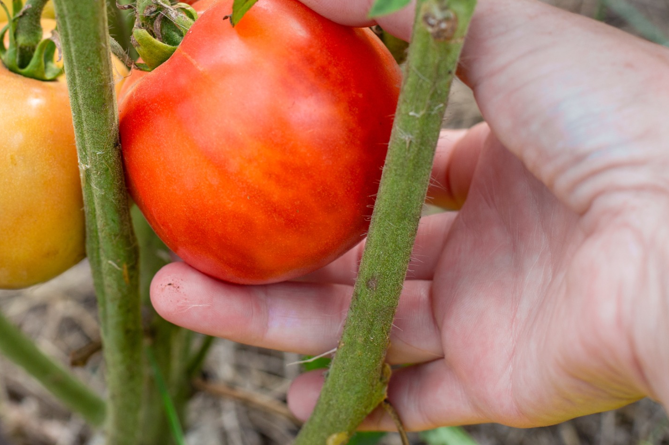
<question>For a 10 cm opening, is the red tomato @ (260, 138) narrow enough?</question>
<answer>yes</answer>
<question>Find the distance between the red tomato @ (260, 138) and the camera.</question>
<answer>about 27.8 cm</answer>
